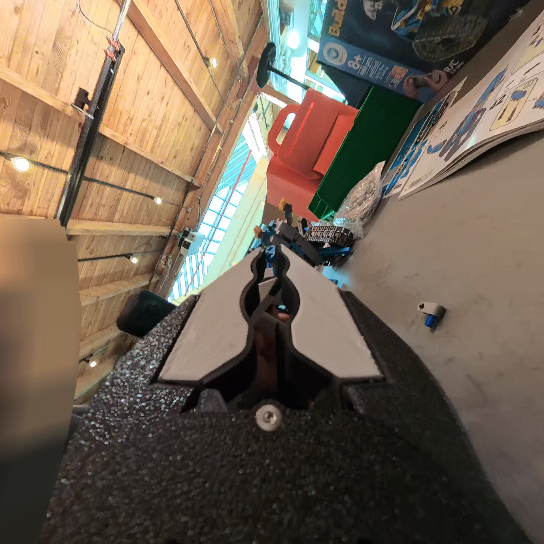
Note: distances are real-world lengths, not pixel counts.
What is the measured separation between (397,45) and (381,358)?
489 millimetres

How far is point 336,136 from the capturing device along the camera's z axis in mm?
686

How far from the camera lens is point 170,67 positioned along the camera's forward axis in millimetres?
3142

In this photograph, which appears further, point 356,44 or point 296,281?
point 356,44

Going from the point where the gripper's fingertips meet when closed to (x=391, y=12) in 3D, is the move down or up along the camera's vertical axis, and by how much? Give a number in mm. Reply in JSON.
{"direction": "up", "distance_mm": 335}

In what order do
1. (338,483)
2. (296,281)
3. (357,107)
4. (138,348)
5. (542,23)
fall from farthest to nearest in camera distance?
(357,107) → (542,23) → (296,281) → (138,348) → (338,483)

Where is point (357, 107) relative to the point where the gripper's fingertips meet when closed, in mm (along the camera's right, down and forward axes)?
(336, -625, 738)

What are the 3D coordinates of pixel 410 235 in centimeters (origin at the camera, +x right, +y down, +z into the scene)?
(14.5, -3.8, 23.8)

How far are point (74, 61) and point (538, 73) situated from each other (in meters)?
3.501

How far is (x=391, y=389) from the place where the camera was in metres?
0.061

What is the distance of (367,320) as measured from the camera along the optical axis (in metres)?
0.082

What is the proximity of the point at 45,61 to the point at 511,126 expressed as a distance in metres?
3.372

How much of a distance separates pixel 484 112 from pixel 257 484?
0.289 m

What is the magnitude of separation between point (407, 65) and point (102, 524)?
56.1cm

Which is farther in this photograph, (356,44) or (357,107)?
(357,107)

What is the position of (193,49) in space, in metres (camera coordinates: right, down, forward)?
(-1.209, -3.406, 3.497)

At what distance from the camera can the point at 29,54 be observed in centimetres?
191.8

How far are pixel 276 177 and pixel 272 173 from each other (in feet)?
0.076

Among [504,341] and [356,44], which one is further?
[356,44]

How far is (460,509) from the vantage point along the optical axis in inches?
1.55

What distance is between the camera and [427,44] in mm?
329

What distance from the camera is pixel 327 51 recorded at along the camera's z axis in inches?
15.96

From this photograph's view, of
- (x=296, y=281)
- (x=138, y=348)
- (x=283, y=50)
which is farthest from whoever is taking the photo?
(x=283, y=50)

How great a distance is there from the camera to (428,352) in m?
0.144

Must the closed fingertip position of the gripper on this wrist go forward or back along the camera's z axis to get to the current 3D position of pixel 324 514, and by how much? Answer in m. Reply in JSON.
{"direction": "back", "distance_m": 0.114}

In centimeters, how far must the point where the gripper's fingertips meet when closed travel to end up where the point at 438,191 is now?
19.9

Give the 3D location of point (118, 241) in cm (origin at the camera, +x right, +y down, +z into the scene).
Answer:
(-270.2, -53.2, 402.7)
